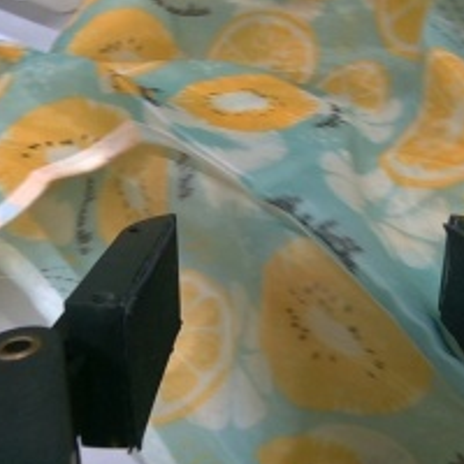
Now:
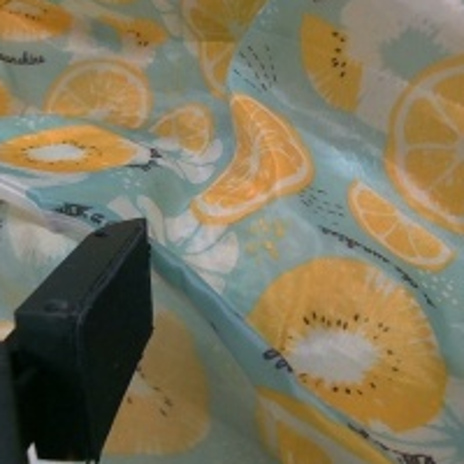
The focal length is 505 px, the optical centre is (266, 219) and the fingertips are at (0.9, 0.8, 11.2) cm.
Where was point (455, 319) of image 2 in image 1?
out of view
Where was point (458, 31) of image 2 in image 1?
out of view
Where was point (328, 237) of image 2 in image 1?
out of view
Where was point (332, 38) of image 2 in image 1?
out of view
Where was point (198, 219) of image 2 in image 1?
[393, 180]
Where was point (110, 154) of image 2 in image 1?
[293, 105]
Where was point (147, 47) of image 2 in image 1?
out of view
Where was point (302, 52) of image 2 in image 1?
out of view
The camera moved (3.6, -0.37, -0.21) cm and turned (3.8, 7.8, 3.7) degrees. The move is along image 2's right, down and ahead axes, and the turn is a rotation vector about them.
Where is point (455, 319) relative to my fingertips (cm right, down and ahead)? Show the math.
Match in image 1: out of view, so can't triangulate
Depth ≈ 11.7 cm
Right of the camera = (x - centre x) * depth / focal length = (455 - 266) * 11.7 / 505 = 4.4 cm
Down from the camera = (y - centre y) * depth / focal length = (319 - 219) * 11.7 / 505 = 2.3 cm
From the fingertips = (right, down, depth) - fingertips = (4.4, 2.3, 11.7) - (0.9, 0.8, 11.2) = (3.5, 1.5, 0.5) cm
Between the fingers? maybe
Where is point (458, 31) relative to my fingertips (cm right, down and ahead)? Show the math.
Match in image 1: out of view, so can't triangulate
Depth ≈ 14.1 cm
Right of the camera = (x - centre x) * depth / focal length = (458 - 266) * 14.1 / 505 = 5.4 cm
Down from the camera = (y - centre y) * depth / focal length = (31 - 219) * 14.1 / 505 = -5.2 cm
From the fingertips = (right, down, depth) - fingertips = (5.4, -5.2, 14.1) - (0.9, 0.8, 11.2) = (4.5, -6.0, 2.9) cm
Between the fingers? no
